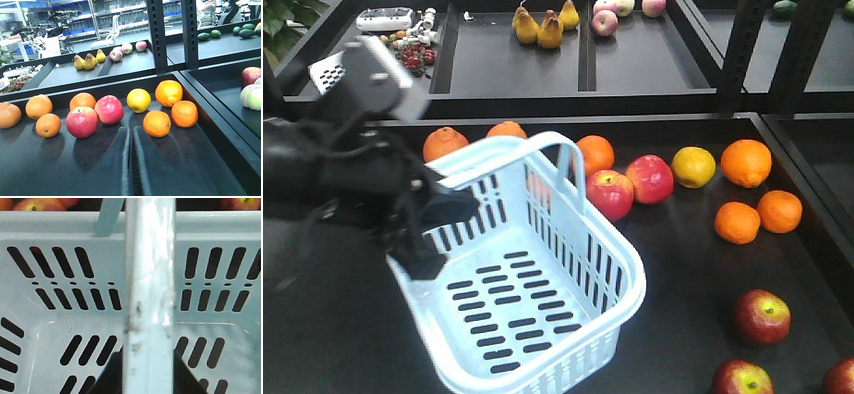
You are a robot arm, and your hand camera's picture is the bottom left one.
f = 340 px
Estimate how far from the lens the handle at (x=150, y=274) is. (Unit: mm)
The depth is 92 mm.

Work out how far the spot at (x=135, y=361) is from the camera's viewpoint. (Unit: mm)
I'd estimate 83 mm.

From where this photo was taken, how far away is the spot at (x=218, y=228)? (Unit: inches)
Its depth is about 8.9 in.

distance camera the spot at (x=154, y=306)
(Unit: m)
Somewhere near 0.090 m.

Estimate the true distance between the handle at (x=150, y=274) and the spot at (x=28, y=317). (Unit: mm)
Around 268 mm.

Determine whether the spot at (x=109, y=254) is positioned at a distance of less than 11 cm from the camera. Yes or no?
No.

